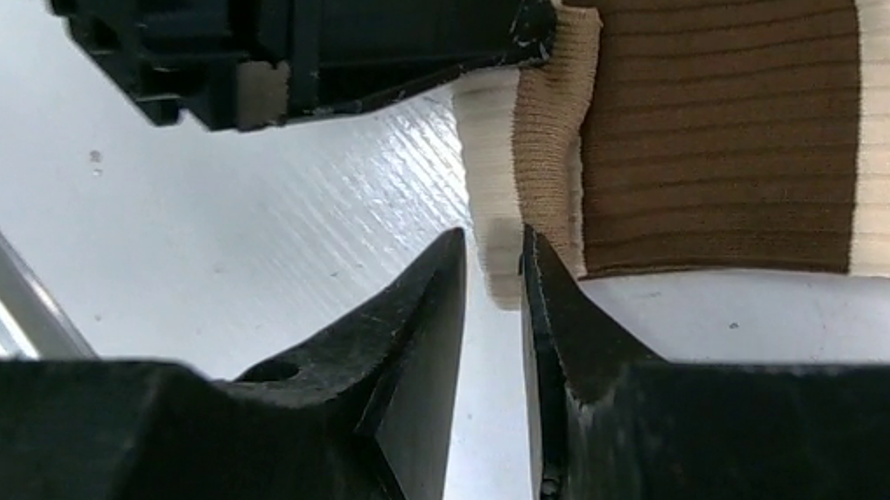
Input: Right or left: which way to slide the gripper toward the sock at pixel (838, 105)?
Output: Right
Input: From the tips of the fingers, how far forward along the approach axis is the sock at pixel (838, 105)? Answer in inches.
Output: 1.3 in
